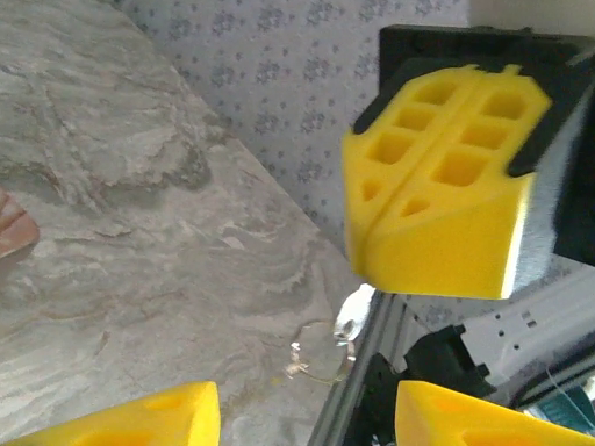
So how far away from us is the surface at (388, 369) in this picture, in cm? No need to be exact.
61
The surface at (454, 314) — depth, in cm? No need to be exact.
80
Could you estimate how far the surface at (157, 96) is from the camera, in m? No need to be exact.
0.67
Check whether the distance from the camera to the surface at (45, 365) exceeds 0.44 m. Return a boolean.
false
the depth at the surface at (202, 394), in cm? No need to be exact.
8
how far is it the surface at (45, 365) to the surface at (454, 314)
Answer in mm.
674
